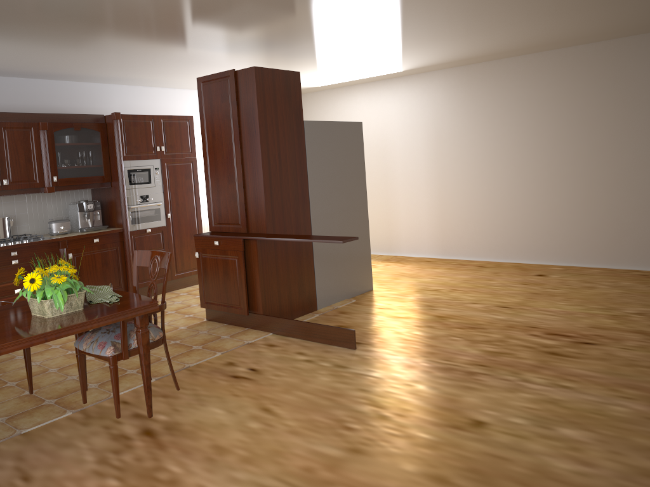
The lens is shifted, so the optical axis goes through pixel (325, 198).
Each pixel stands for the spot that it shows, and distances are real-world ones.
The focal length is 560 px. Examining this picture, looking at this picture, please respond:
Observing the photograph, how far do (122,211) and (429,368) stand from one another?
3.76m

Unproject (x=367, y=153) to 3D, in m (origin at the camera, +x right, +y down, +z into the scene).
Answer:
(0.61, -0.65, 8.04)

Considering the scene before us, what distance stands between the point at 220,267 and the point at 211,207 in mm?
591

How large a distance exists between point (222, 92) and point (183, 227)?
2.27 m

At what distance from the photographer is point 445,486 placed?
2.31 m

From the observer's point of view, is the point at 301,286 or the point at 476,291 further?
the point at 476,291

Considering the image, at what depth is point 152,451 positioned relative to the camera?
2773 millimetres

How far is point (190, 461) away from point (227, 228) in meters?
2.53

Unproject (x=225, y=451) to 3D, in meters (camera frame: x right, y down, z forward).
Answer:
(-0.48, 1.23, 2.73)

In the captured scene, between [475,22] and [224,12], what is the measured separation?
2.14 m

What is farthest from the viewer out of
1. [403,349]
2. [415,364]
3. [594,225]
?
[594,225]

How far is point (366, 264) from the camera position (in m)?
5.81

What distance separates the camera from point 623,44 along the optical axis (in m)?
5.87

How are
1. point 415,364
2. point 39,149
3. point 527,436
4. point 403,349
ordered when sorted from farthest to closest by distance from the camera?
1. point 39,149
2. point 403,349
3. point 415,364
4. point 527,436

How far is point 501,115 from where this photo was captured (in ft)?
22.2

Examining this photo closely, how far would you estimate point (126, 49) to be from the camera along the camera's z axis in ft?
15.8

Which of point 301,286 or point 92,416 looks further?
point 301,286

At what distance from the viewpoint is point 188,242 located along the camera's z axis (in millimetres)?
6642

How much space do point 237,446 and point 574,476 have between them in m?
1.53

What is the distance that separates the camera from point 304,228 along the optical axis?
16.6 feet

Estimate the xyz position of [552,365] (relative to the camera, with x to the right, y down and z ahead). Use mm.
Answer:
(1424, 1045, 3511)

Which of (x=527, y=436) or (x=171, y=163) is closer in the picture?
(x=527, y=436)

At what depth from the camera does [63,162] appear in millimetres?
5622
